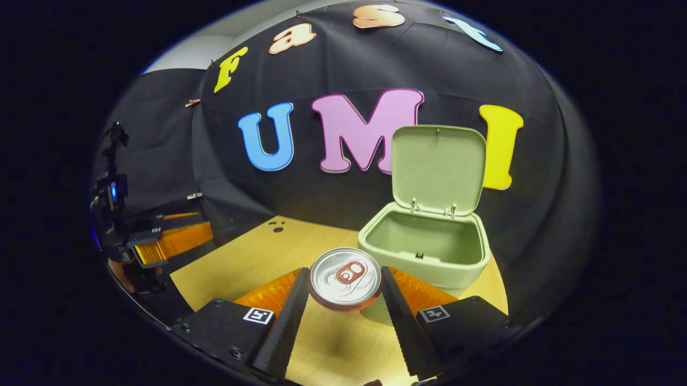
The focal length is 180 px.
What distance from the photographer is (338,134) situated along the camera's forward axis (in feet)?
1.73

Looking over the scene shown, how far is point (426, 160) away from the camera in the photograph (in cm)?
30.9

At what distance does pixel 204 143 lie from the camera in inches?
27.00

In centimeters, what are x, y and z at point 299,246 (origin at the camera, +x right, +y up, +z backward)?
(-18.5, -23.0, -69.2)

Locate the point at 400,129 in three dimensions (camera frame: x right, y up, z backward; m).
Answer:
(0.114, 0.158, -0.307)

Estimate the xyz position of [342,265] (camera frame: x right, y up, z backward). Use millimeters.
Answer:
(-1, -60, -127)

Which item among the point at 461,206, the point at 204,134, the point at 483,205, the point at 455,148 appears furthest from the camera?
the point at 204,134

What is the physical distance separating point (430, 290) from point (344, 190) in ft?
1.86

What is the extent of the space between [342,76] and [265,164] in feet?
1.65

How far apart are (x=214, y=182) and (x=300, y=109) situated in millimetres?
680

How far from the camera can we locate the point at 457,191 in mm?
297

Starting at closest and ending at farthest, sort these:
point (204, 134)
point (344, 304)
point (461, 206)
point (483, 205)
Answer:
point (344, 304), point (461, 206), point (483, 205), point (204, 134)

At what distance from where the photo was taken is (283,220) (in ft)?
3.03

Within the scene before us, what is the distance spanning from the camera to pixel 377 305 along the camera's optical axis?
279 millimetres

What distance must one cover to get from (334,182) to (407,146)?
36.4 centimetres

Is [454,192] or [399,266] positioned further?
[454,192]

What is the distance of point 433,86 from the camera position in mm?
331

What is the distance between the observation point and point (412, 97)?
14.85 inches

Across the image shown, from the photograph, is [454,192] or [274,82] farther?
[274,82]

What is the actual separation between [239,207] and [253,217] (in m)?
0.11

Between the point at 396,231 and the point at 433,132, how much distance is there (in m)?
0.28

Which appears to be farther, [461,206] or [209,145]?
[209,145]

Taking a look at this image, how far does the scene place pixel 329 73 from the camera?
424 millimetres
